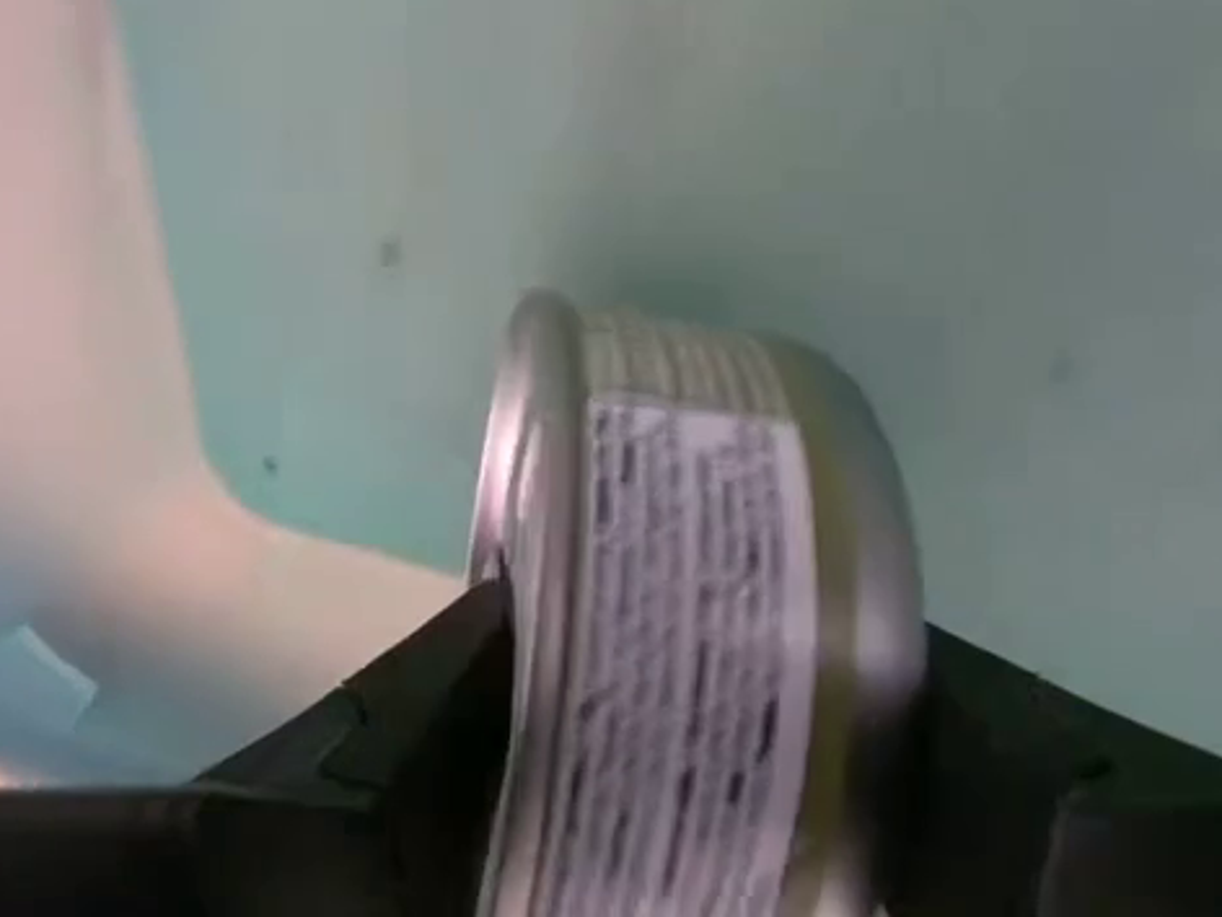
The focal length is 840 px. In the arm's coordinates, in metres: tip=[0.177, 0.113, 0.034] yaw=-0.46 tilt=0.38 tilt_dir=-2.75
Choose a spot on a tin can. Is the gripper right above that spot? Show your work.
Tin can: pixel (695, 630)
Where the gripper would land: (702, 433)
Gap right in the image ≈ 0.007 m
Gap up in the image ≈ 0.022 m (measured parallel to the ground, though from here the point appears below the landing spot)
Image right, in the arm's axes = (cos(yaw), sin(yaw)) = (cos(-0.46), sin(-0.46)) = (0.896, -0.444)
Image up, in the arm's axes = (-sin(yaw), cos(yaw)) = (0.444, 0.896)
Move = gap right × image right + gap up × image up = 0.007 × (0.896, -0.444) + 0.022 × (0.444, 0.896) = (0.016, 0.017) m
New position = tip + move = (0.177, 0.113) + (0.016, 0.017) = (0.193, 0.130) m
Distance to move = √(0.016² + 0.017²) = 0.023 m
Lined up (within 0.02 m)? 0.023 ≥ 0.02, so no
